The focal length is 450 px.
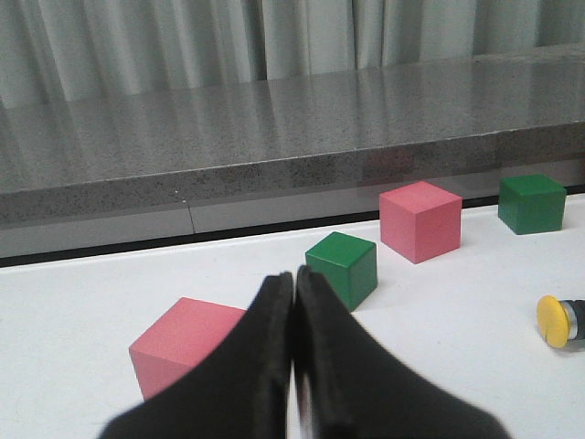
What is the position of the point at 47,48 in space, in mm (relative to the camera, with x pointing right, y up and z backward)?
(-557, 346, -1035)

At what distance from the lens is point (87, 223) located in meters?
0.548

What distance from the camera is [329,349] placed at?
3.03 inches

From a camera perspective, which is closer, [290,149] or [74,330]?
[74,330]

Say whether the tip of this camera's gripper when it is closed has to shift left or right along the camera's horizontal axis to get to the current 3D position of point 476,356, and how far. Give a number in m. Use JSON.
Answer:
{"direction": "right", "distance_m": 0.143}

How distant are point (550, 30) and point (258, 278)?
100.3 cm

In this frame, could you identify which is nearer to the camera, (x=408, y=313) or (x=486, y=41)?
(x=408, y=313)

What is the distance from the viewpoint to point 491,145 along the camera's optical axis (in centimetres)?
52.5

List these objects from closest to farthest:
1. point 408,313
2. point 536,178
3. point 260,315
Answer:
point 260,315 → point 408,313 → point 536,178

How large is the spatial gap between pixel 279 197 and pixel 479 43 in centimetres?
79.1

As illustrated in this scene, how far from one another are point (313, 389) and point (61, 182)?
52.1cm

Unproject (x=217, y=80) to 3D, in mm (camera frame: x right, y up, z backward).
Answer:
(-190, 304, -1133)

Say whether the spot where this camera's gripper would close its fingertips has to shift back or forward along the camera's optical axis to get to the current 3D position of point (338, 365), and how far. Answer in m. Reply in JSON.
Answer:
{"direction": "back", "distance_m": 0.045}

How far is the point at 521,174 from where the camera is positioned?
544 mm

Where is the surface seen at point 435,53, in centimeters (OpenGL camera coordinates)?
(34.2, 35.4, -108.7)

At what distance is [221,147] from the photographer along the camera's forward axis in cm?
59.0

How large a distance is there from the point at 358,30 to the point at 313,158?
66.1 centimetres

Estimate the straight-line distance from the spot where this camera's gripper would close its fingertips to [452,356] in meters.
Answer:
0.283

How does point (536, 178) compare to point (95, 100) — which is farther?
point (95, 100)

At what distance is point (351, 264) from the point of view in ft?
1.295

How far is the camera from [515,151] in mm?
529

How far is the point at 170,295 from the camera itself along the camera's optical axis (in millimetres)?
465

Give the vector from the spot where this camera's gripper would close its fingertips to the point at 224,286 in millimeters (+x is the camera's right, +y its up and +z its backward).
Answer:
(-71, -56, -354)

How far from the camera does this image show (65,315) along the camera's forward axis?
0.456m

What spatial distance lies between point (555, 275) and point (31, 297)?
533 mm

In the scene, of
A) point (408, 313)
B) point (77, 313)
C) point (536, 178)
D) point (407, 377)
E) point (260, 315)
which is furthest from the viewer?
point (536, 178)

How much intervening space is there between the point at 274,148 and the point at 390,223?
0.173 metres
